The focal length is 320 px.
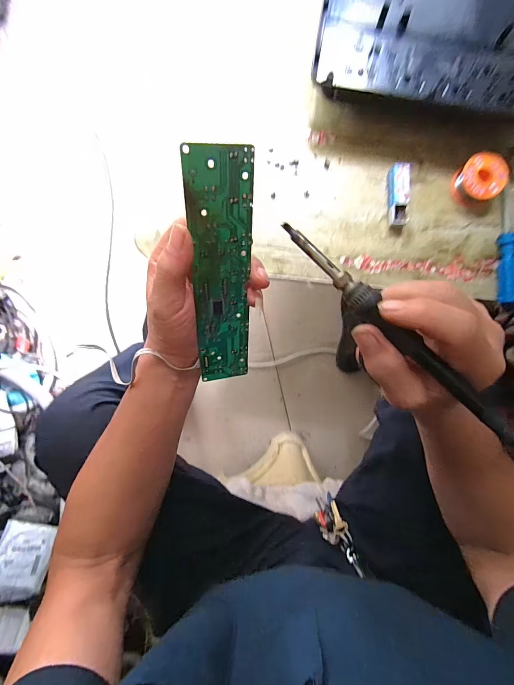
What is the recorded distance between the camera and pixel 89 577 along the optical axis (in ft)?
0.984

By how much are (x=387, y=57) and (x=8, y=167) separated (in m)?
1.037

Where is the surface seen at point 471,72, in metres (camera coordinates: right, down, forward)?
(0.252, -0.317, 0.364)

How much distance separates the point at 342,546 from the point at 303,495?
13.1cm

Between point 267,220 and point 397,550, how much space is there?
18.04 inches

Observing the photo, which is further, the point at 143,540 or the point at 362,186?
the point at 362,186

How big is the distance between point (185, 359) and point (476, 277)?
15.16 inches

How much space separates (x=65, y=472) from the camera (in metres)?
0.378

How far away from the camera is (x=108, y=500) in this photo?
318 millimetres

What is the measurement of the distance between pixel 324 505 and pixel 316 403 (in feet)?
1.207

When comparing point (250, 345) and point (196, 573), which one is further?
point (250, 345)

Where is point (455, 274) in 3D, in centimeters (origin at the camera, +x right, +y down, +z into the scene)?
(26.3, -8.9, 41.5)

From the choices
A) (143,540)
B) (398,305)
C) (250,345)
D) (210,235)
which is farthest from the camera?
(250,345)

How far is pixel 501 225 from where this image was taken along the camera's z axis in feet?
1.350

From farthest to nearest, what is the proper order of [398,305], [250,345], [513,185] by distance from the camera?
[250,345] → [513,185] → [398,305]

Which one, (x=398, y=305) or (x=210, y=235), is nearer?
(x=398, y=305)

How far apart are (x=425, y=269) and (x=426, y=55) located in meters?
0.245

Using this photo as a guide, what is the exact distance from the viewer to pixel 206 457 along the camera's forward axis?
88.9 centimetres

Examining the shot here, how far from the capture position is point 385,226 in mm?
417

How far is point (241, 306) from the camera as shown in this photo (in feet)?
0.925

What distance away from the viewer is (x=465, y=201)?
0.415 meters

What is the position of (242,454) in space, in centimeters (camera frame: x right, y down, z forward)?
(-3.5, 30.4, 89.1)

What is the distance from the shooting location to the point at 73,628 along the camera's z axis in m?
0.265
